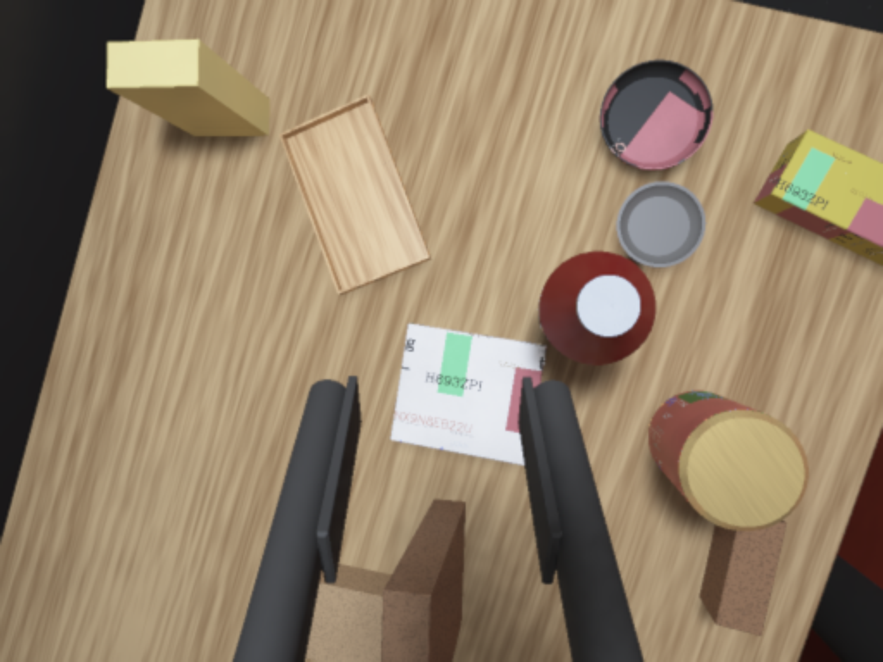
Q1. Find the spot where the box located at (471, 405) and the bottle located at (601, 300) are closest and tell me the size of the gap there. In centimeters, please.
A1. about 0.4 cm

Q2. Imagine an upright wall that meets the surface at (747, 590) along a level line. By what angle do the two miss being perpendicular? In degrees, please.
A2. about 0°

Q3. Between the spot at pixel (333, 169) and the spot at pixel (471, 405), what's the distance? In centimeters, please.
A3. about 22.9 cm

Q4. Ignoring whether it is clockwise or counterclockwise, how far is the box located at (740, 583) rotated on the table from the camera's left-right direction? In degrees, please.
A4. about 79°

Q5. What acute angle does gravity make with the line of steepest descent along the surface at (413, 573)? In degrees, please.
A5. about 0°

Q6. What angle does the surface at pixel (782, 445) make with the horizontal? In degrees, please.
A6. about 1°

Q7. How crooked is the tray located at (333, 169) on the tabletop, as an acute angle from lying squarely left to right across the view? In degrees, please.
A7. about 69°

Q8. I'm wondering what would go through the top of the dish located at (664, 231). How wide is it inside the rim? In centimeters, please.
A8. about 6.0 cm

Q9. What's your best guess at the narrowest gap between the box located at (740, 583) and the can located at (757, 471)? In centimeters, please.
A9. about 1.1 cm

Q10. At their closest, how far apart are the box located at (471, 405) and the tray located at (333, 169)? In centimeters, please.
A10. about 4.5 cm

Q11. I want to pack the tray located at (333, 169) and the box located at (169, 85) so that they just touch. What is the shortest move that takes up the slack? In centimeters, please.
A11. about 1.4 cm

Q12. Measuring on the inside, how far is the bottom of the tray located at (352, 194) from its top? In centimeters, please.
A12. about 1.0 cm

